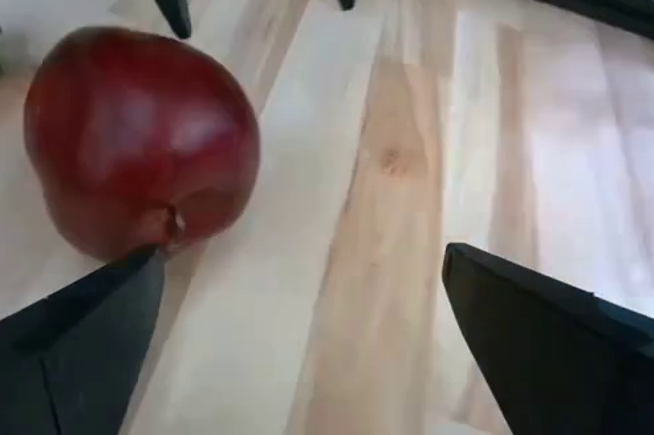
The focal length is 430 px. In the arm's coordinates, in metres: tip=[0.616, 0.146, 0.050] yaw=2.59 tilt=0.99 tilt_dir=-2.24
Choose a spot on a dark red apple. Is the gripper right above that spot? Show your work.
Dark red apple: pixel (141, 125)
Where the gripper would land: (281, 326)
Offset right in the image ≈ -0.045 m
Offset up in the image ≈ 0.026 m
Image right, in the arm's axes = (cos(yaw), sin(yaw)) = (cos(2.59), sin(2.59)) = (-0.852, 0.524)
Image up, in the arm's axes = (-sin(yaw), cos(yaw)) = (-0.524, -0.852)
Move = offset right × image right + offset up × image up = -0.045 × (-0.852, 0.524) + 0.026 × (-0.524, -0.852) = (0.025, -0.046) m
New position = tip + move = (0.616, 0.146) + (0.025, -0.046) = (0.641, 0.100) m
Distance to move = √(0.025² + (-0.046)²) = 0.052 m
Lined up (within 0.02 m)? 0.052 ≥ 0.02, so no
